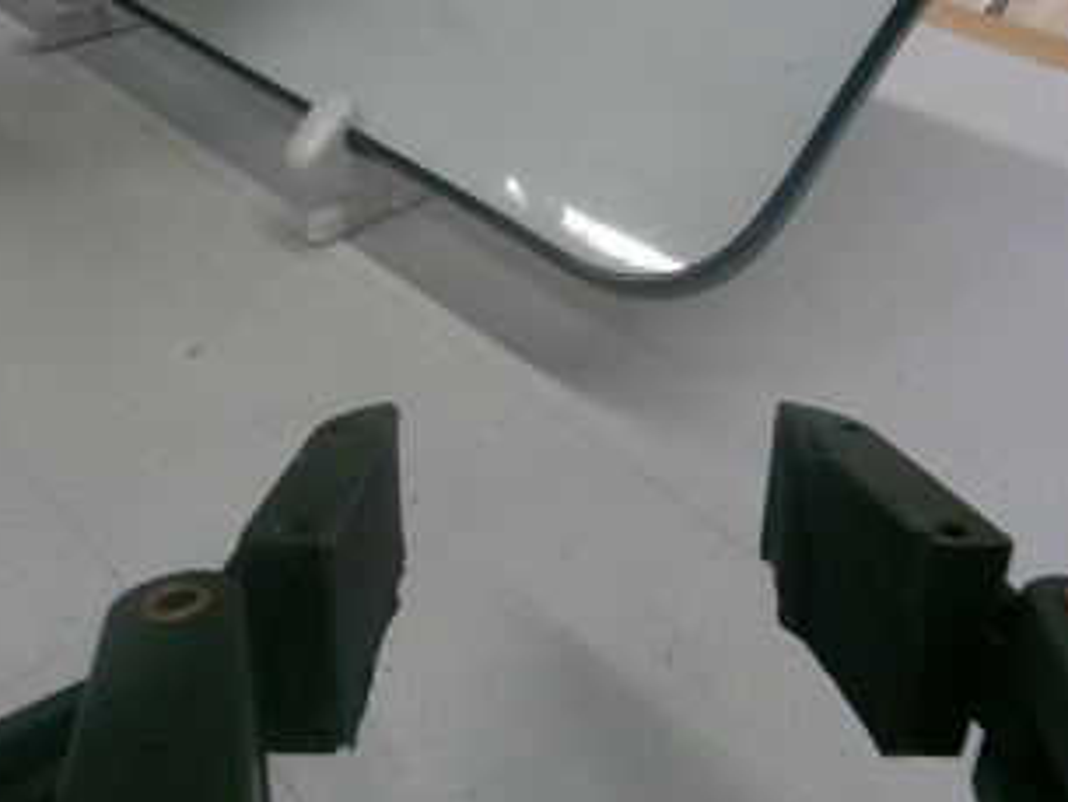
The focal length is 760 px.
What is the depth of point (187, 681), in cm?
5.7
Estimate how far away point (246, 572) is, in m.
0.071
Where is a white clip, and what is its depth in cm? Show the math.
Position in the image: (376, 190)
Endpoints: (295, 130), (370, 218)
Span in the image = √((370 − 295)² + (218 − 130)²) = 116 px
Real span ≈ 3.3 cm
Depth = focal length × real span ÷ span in the image = 760 × 3.3 ÷ 116 = 21.6 cm
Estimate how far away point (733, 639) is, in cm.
14.9
